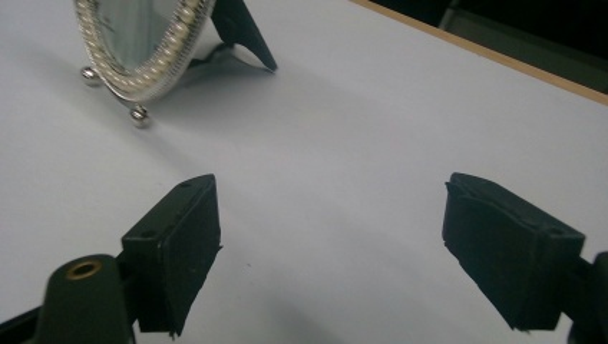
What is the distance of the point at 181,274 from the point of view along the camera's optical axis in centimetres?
6.8

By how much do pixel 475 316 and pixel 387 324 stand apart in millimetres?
46

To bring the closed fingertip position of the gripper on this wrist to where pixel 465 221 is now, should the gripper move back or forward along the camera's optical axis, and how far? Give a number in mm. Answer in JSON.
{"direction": "back", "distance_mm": 30}

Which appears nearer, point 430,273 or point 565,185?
point 430,273

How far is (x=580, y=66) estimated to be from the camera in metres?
1.370

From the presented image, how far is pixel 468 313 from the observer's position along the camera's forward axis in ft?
0.485

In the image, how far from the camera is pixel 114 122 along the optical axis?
0.628 ft

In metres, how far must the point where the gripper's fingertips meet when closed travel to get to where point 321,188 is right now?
0.072

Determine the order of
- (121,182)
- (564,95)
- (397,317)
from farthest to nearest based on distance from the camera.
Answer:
(564,95) → (121,182) → (397,317)

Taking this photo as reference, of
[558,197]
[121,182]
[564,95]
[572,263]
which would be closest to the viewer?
[572,263]

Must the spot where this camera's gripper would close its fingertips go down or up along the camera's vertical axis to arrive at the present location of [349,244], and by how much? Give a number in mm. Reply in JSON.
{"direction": "down", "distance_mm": 31}

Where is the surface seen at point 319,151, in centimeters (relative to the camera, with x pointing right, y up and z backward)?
(1.0, 1.3, -20.5)

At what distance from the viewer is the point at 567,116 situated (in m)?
0.306

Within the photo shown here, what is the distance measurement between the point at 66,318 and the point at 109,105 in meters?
0.190

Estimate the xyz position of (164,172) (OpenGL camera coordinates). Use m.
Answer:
(-0.077, -0.001, -0.172)

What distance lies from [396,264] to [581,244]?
10.2cm

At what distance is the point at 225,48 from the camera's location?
0.895 feet

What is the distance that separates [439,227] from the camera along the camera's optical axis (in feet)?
0.592

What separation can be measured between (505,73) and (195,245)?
39.5 centimetres

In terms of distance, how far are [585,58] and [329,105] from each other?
5.561 ft

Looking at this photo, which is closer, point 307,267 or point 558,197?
point 307,267

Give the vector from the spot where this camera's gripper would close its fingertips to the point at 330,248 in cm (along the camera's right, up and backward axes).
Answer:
(0.5, -3.2, -4.5)

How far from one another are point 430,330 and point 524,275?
3.46 inches

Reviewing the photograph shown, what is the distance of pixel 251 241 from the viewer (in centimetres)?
15.3

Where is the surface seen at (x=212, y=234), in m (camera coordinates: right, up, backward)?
(-0.026, -0.018, -0.089)

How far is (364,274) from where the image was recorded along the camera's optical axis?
0.152 m

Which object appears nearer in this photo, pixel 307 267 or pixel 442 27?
pixel 307 267
